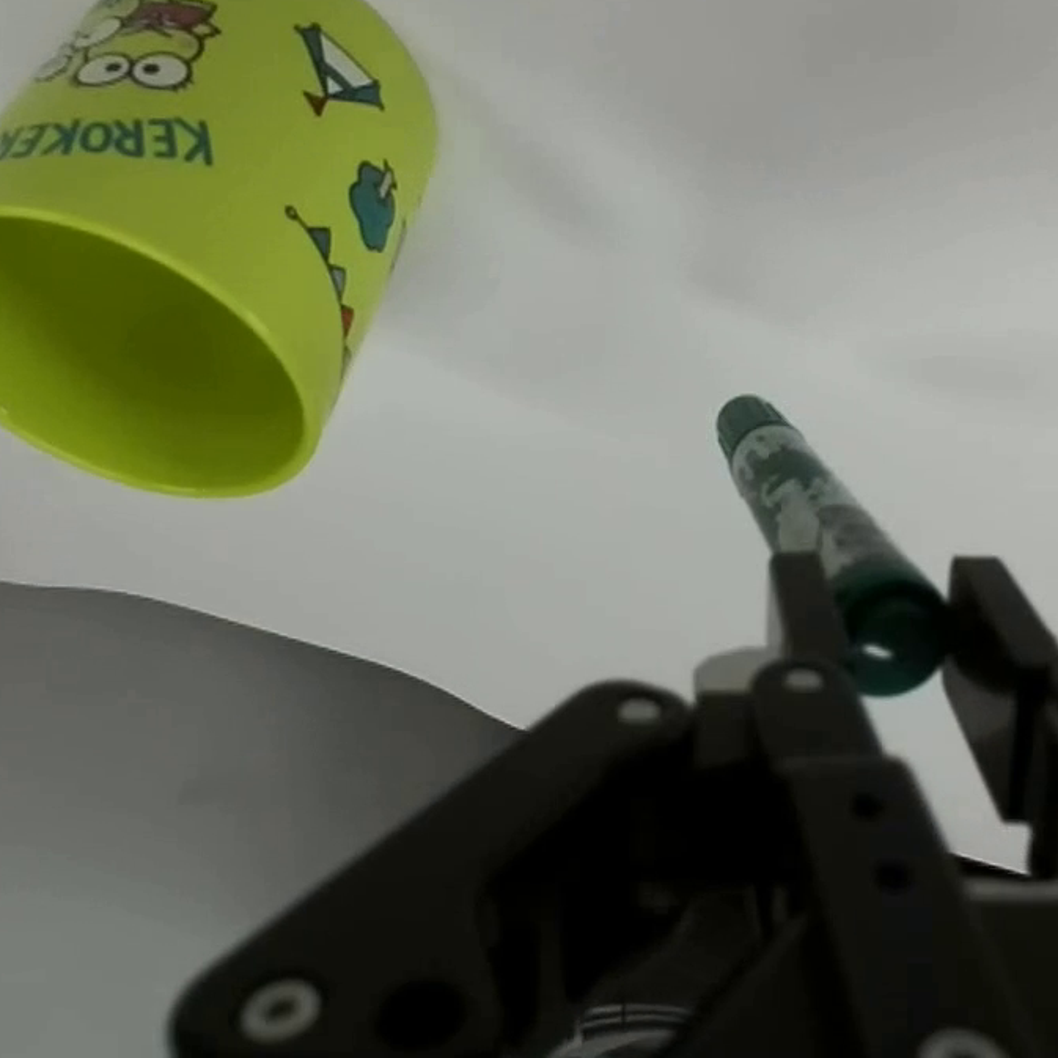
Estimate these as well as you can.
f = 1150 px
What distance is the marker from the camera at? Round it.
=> 0.20 meters.
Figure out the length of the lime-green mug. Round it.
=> About 0.13 meters, I think.
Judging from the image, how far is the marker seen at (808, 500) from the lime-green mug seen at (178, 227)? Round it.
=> My estimate is 0.13 meters.
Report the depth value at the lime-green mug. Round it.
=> I'd estimate 0.21 meters.
